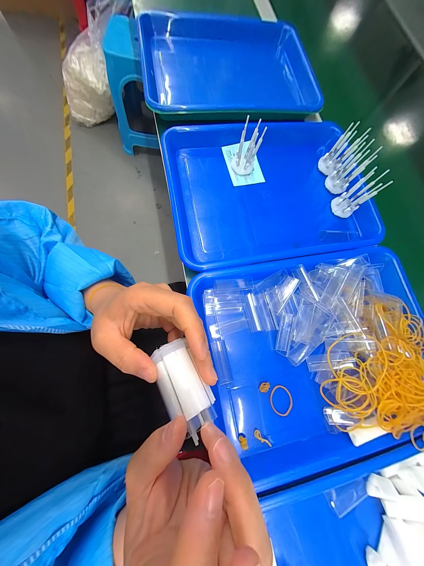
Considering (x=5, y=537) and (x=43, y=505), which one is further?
(x=43, y=505)

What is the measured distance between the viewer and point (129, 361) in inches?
5.33

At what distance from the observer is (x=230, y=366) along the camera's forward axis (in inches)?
9.44

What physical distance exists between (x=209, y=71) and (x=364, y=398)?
0.762 meters

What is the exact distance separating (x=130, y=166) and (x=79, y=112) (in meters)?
0.500

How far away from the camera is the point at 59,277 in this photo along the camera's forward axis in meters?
0.208

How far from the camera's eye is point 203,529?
2.73 inches

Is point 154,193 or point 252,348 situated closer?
point 252,348

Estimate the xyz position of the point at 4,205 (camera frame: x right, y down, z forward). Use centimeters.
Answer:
(-28.6, -10.7, 24.8)

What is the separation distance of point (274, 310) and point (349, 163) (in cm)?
27.5

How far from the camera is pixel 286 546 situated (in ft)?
0.660

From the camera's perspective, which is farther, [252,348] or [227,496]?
[252,348]

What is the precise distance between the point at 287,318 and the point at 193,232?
0.187 meters

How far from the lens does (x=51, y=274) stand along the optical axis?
8.47 inches

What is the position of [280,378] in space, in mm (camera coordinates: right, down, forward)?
(92, 129, 242)

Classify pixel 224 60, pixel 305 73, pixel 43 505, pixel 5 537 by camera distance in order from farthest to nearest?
pixel 224 60
pixel 305 73
pixel 43 505
pixel 5 537

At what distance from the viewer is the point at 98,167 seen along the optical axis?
125.7cm

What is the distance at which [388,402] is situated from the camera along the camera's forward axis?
0.674ft

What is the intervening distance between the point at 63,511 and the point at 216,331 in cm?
20.1

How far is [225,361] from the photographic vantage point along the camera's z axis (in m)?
0.241

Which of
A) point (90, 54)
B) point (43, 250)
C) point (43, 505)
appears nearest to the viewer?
point (43, 505)

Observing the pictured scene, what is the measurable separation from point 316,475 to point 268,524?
7.8 centimetres

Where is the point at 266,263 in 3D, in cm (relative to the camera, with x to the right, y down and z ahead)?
(7.7, -2.7, 25.5)
